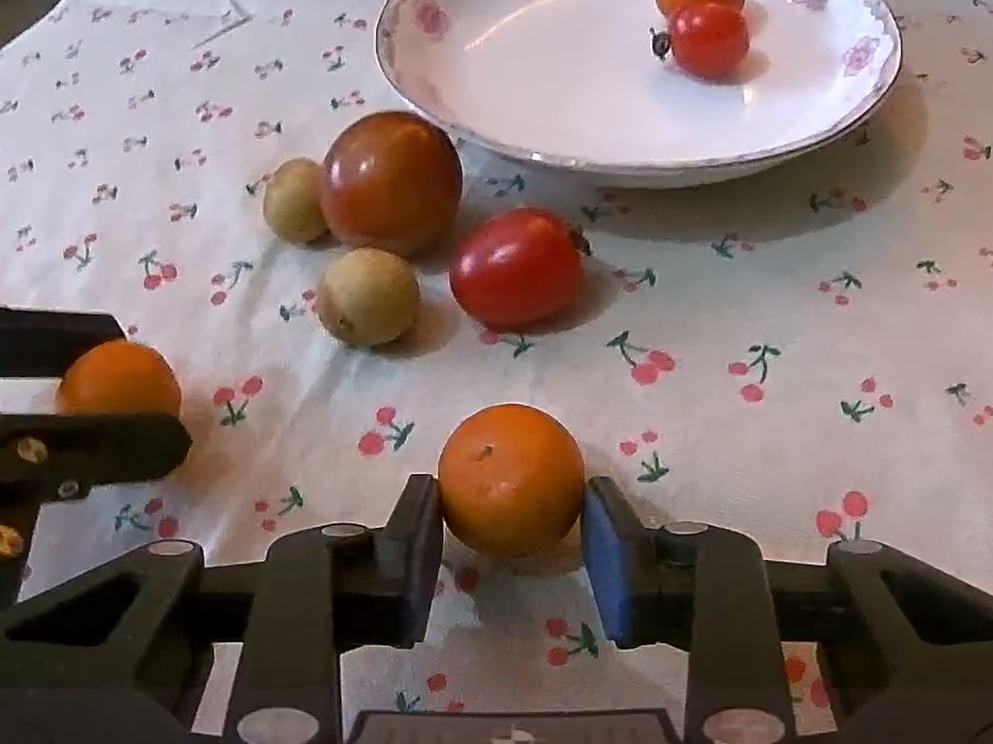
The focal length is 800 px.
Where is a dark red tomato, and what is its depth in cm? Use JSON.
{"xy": [513, 267], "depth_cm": 20.0}
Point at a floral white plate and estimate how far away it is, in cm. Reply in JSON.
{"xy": [520, 34], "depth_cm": 29.8}
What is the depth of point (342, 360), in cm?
21.1
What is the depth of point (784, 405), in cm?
18.9
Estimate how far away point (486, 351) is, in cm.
21.0
